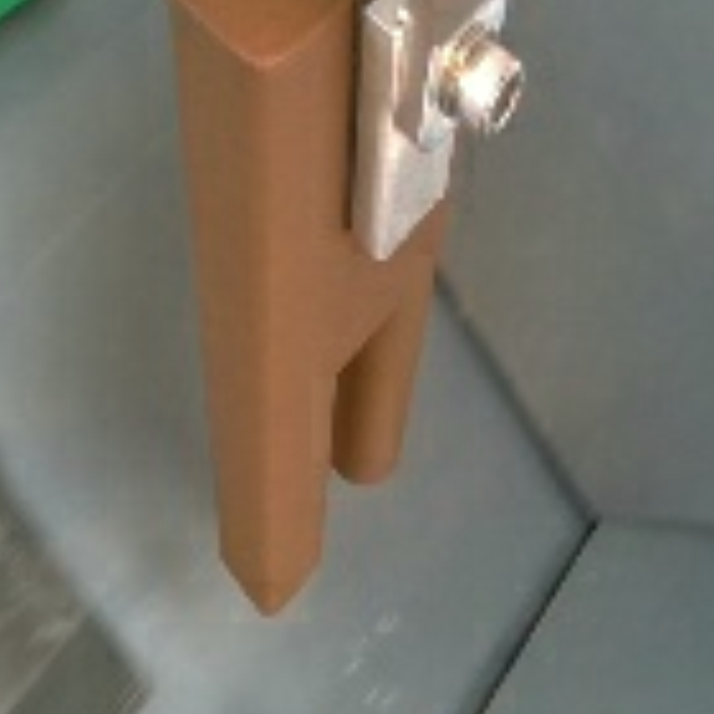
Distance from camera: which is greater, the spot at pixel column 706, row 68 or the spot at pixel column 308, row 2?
The spot at pixel column 706, row 68.
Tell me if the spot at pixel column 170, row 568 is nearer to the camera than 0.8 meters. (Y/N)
Y.
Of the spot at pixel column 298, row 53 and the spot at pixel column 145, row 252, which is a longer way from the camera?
The spot at pixel column 145, row 252.
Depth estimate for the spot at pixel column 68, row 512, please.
0.325 meters.
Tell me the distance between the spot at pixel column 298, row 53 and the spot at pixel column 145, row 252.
0.255 meters.
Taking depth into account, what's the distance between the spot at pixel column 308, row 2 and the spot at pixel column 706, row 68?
0.292 meters.
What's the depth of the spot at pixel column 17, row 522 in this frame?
0.309 meters.
